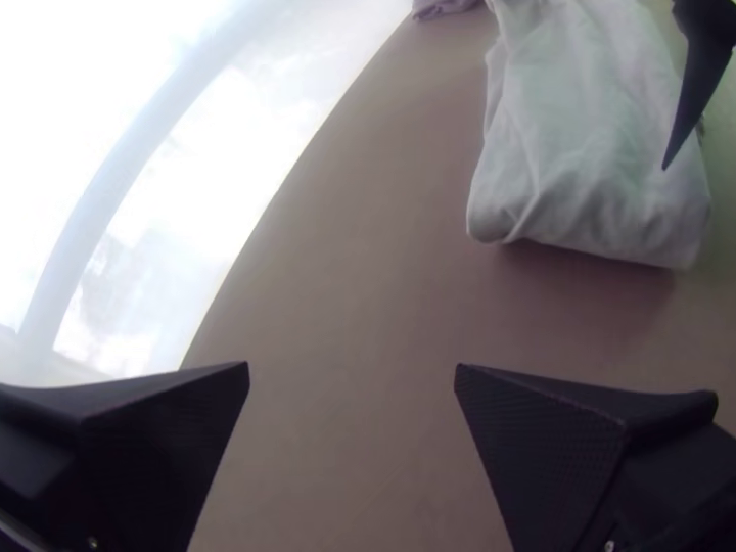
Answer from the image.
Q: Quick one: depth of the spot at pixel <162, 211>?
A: 0.432 metres
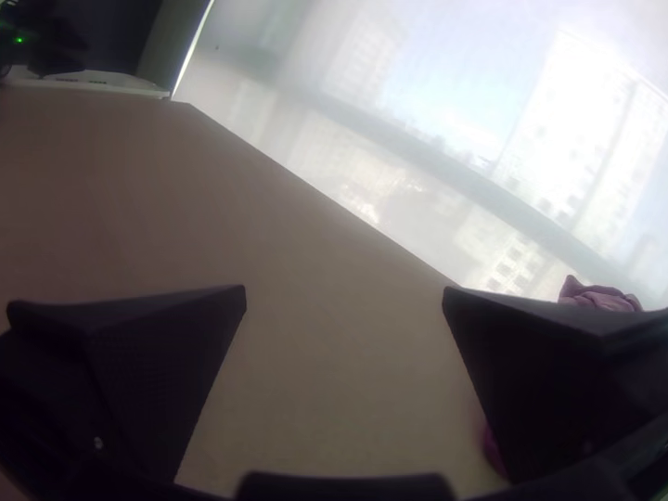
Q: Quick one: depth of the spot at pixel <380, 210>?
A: 0.743 metres
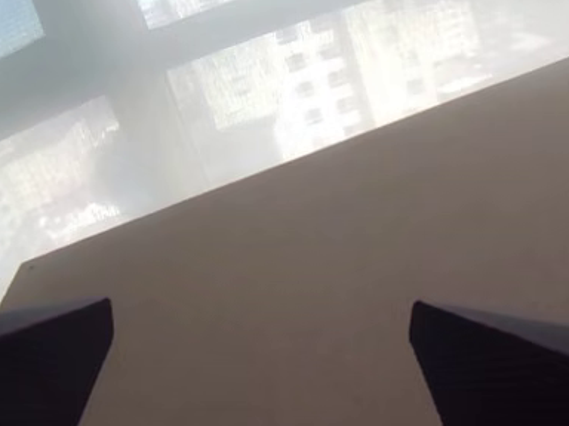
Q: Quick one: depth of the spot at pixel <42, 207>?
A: 0.671 metres
